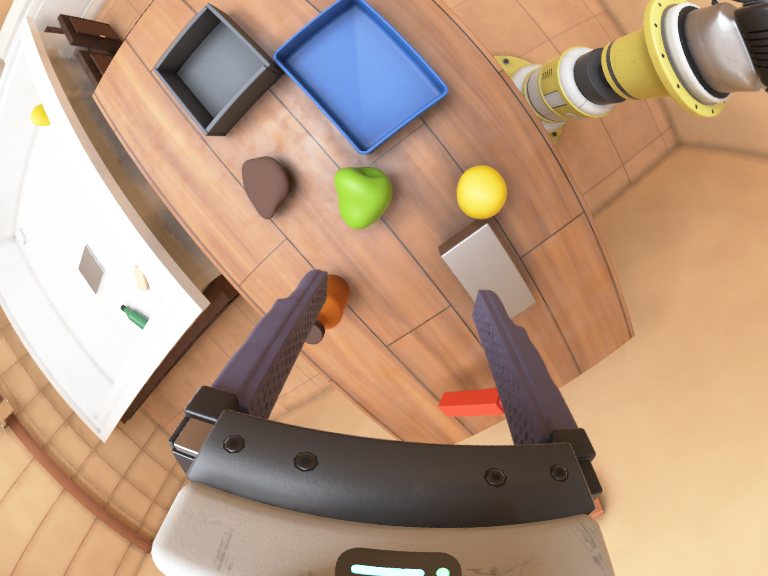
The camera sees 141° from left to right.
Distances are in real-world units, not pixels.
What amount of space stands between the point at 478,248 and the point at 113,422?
1.98 m

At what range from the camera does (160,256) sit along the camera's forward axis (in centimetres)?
73.9

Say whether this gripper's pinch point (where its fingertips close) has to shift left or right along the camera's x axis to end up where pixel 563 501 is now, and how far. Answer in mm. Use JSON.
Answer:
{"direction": "right", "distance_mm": 26}

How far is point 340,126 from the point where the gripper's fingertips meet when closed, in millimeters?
258

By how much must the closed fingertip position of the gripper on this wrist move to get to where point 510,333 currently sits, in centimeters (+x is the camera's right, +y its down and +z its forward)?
(4.3, 1.6, -4.6)

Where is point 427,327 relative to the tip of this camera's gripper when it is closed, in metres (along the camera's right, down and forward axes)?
(0.055, 0.056, 0.293)

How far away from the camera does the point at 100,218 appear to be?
41.47 inches

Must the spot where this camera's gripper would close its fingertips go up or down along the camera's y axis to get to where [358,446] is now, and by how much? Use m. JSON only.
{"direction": "down", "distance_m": 0.028}

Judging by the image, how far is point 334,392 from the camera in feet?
4.84

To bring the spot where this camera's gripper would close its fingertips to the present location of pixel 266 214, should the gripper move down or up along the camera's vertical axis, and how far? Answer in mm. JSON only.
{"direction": "up", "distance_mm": 98}

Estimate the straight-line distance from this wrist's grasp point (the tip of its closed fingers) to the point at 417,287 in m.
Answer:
0.27

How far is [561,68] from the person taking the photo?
17.17 inches

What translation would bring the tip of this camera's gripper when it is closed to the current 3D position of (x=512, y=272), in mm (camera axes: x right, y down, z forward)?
(149, -22, 196)

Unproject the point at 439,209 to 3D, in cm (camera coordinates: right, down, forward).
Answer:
(7.1, -10.1, 38.9)

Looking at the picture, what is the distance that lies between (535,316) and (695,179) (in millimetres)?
1063

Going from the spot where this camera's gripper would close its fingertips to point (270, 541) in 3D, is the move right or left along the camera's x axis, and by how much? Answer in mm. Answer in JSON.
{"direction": "left", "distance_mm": 27}

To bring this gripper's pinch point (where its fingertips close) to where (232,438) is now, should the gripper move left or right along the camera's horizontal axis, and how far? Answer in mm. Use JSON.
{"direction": "left", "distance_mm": 40}

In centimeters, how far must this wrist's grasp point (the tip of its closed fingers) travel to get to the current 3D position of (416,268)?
26.1

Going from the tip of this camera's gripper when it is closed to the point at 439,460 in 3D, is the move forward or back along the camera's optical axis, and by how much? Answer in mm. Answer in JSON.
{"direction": "back", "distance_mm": 113}

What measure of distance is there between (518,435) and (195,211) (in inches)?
19.35
